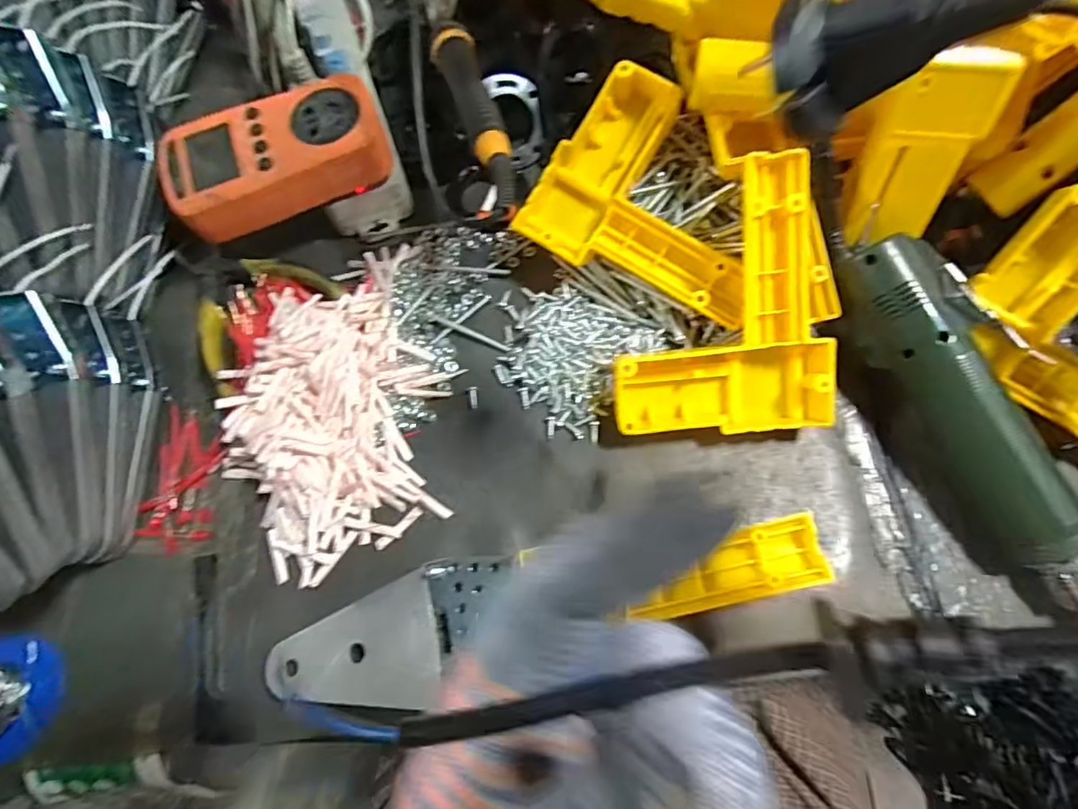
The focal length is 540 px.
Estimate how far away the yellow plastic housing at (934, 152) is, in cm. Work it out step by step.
Edges: (979, 45), (847, 242)
True span ≈ 12.3 cm
Span in the image = sqrt((979 - 847)^2 + (242 - 45)^2) = 237 px
Depth = focal length * true span / span in the image = 540 * 12.3 / 237 = 28.0 cm
